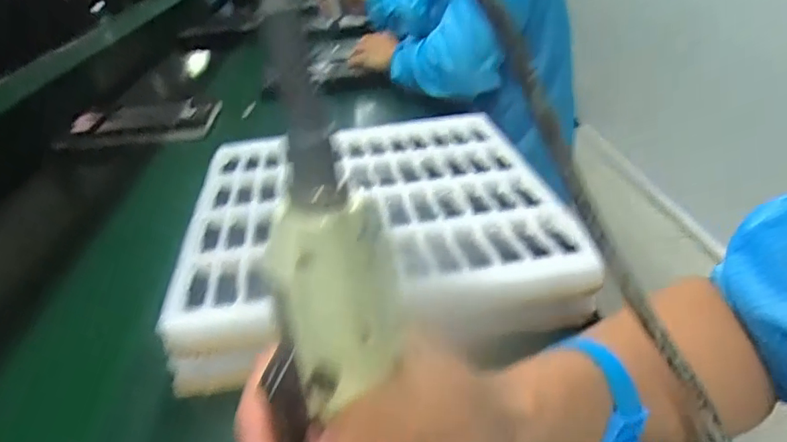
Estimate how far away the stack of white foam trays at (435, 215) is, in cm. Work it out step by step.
Endpoints: (155, 330), (595, 249)
Physical size ~ 44.9 cm
Apparent size = sqrt((595 - 155)**2 + (330 - 249)**2) = 447 px
Focal length ~ 530 px
Depth = focal length * physical size / apparent size = 530 * 44.9 / 447 = 53.2 cm
